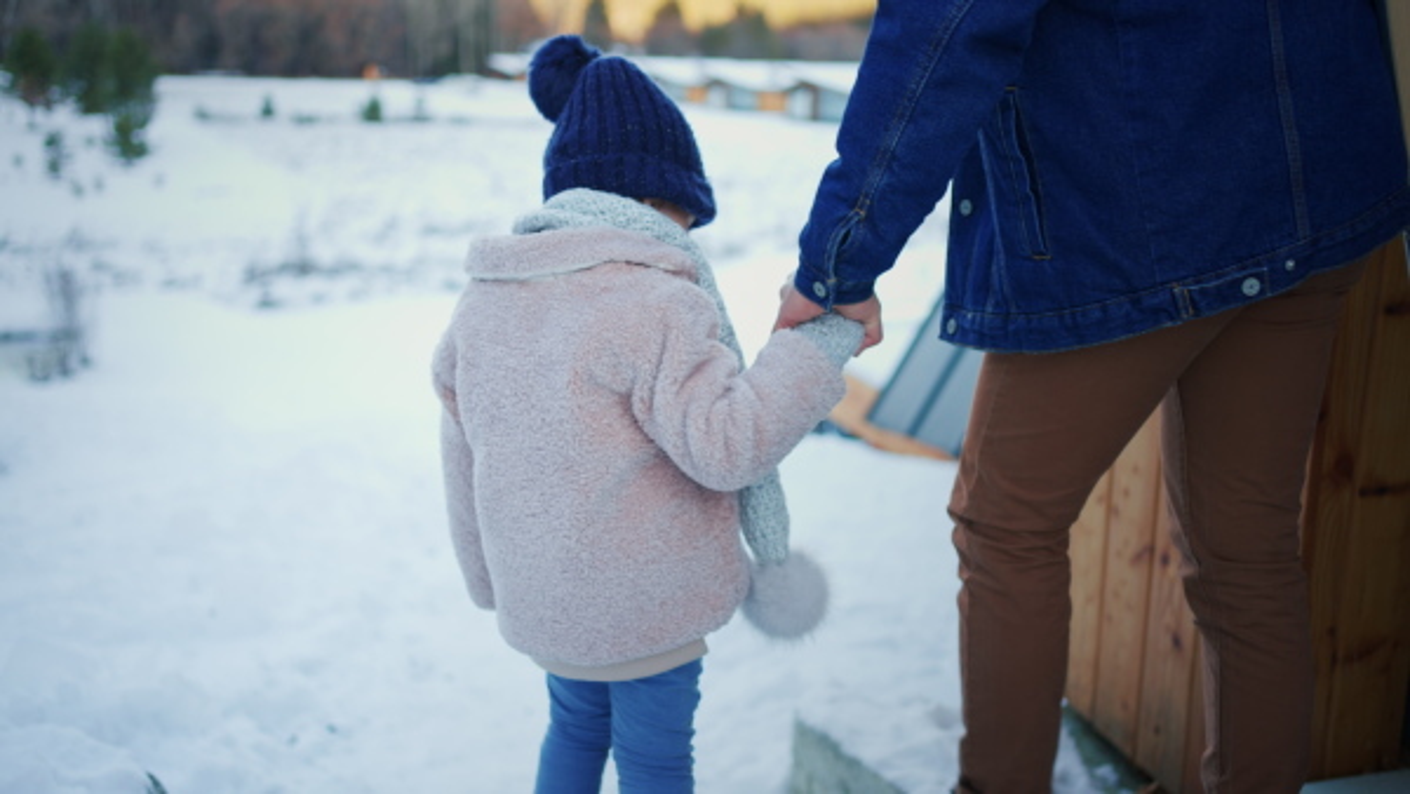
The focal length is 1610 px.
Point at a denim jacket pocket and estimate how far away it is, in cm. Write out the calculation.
Pixel: (1016, 182)
Endpoints: (1004, 92), (1028, 257)
Size in pixels = sqrt((1028 - 1004)^2 + (257 - 92)^2) = 167 px
True size: about 15.7 cm
Depth = focal length * true size / size in pixels = 1610 * 15.7 / 167 = 151.4 cm
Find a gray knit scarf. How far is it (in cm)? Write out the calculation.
Pixel: (666, 231)
Endpoints: (581, 189), (783, 560)
Size in pixels = sqrt((783 - 581)^2 + (560 - 189)^2) = 422 px
True size: about 43.7 cm
Depth = focal length * true size / size in pixels = 1610 * 43.7 / 422 = 166.7 cm
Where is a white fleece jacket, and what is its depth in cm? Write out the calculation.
Pixel: (607, 440)
Endpoints: (607, 229), (612, 661)
Size in pixels = sqrt((612 - 607)^2 + (661 - 229)^2) = 432 px
True size: about 44.1 cm
Depth = focal length * true size / size in pixels = 1610 * 44.1 / 432 = 164.4 cm
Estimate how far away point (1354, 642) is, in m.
1.911
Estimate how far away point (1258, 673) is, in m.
1.613
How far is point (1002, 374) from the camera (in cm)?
158.5
